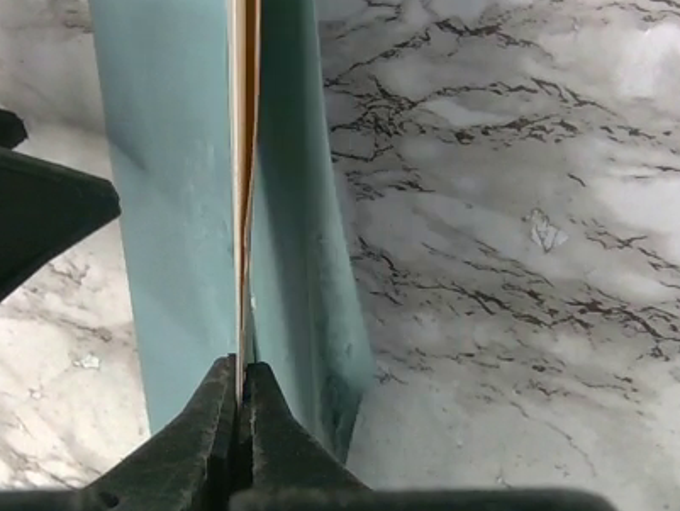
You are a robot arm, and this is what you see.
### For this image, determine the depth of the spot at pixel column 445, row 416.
Estimated at 20.9 cm.

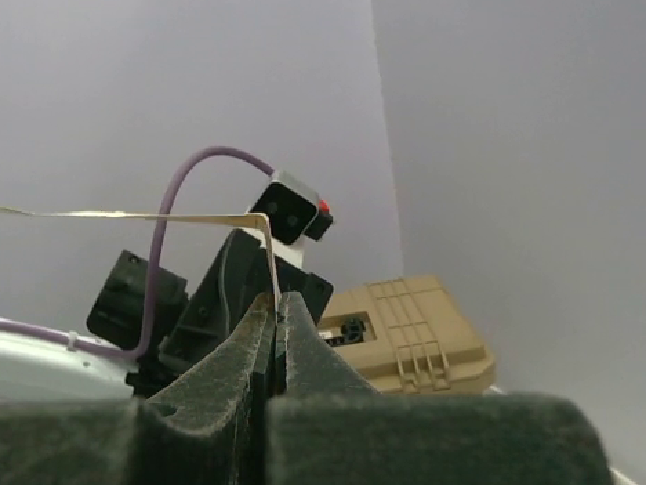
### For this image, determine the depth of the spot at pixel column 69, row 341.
Estimated at 44.9 cm.

